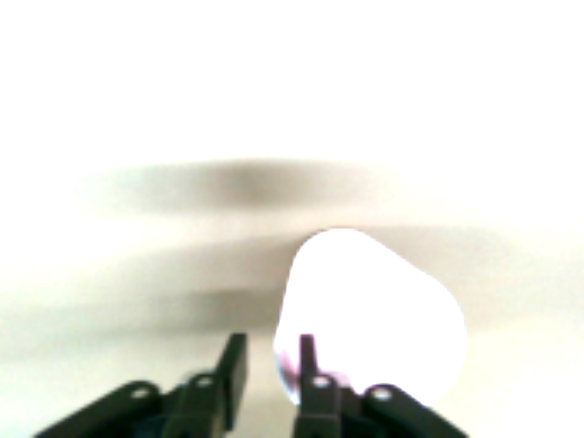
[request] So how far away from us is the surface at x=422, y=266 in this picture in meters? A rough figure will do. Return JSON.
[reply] {"estimate_m": 0.22}
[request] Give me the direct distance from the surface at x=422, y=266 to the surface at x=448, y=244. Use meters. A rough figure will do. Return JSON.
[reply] {"estimate_m": 0.02}
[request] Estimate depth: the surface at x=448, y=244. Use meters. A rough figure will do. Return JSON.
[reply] {"estimate_m": 0.22}
